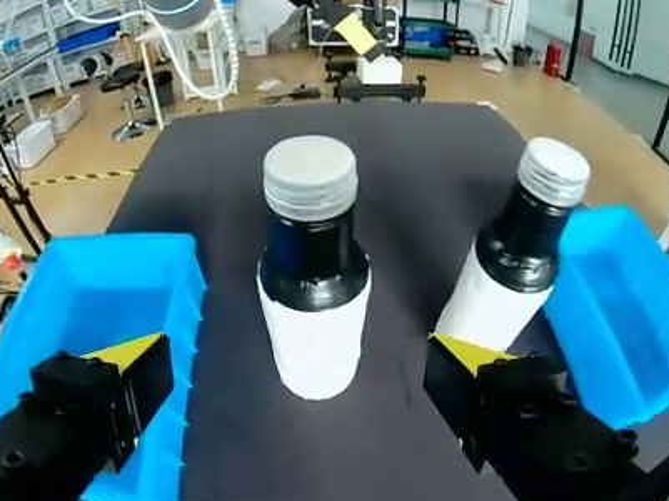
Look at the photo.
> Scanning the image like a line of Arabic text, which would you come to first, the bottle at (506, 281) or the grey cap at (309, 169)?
the bottle
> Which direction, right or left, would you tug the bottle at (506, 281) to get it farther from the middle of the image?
right
